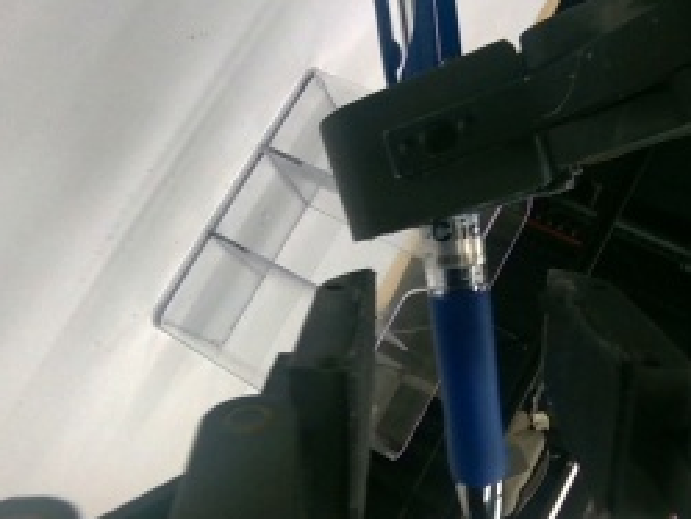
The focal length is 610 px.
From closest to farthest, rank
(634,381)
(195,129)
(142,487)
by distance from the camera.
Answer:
(634,381)
(195,129)
(142,487)

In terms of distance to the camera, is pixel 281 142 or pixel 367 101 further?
pixel 281 142

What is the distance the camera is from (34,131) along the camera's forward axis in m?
0.169

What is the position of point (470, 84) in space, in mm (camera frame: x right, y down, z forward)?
(19, -27, 92)

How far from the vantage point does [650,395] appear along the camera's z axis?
64mm

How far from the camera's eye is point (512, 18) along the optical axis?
43.8 centimetres

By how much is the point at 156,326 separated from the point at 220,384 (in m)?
0.074

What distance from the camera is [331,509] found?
0.079m

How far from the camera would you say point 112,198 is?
0.201m

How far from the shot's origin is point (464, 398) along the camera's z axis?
0.119 metres

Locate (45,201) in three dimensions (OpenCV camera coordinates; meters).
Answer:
(-0.084, -0.016, 0.180)

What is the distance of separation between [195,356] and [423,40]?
205 mm

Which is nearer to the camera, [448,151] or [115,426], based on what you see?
[448,151]

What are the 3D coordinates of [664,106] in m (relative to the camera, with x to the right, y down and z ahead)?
(0.038, -0.018, 0.069)

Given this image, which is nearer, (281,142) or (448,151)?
(448,151)

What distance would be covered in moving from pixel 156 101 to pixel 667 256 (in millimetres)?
2657

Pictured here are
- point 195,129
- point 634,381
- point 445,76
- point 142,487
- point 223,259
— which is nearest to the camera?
point 634,381

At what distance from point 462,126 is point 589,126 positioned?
0.021 m

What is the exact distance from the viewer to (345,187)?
0.107m

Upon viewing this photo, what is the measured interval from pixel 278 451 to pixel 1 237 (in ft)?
0.459

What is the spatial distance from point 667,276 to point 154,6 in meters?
2.676

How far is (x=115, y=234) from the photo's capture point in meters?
0.208

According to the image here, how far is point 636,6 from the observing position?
68 millimetres
